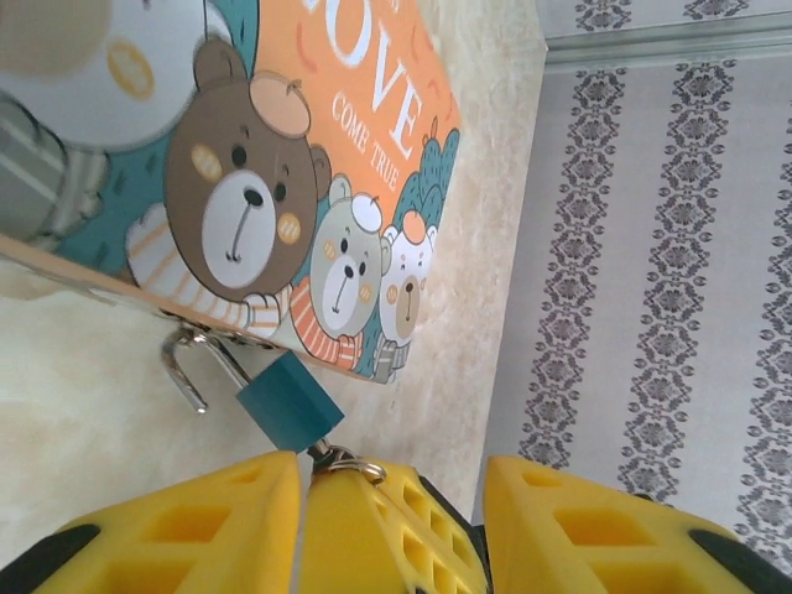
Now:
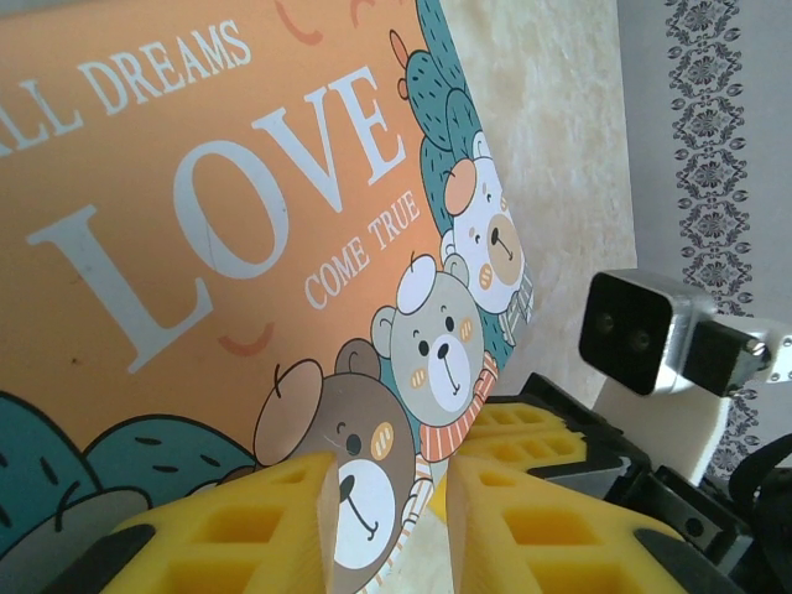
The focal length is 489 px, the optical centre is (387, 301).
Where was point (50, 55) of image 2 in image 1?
out of view
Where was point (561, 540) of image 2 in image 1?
on the gripper
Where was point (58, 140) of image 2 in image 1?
out of view
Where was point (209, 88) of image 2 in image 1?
out of view
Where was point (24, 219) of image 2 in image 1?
out of view
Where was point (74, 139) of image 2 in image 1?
out of view
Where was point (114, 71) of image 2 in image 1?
out of view
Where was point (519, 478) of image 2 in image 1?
on the gripper
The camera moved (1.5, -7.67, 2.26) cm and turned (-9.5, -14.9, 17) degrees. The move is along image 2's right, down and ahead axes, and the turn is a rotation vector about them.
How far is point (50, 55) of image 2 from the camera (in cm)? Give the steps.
Match in image 1: out of view, so can't triangulate
Depth by eye: about 6.7 cm
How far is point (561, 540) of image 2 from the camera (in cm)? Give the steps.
Match in image 1: it moves with the camera, so can't triangulate
Depth by eye: about 7.2 cm
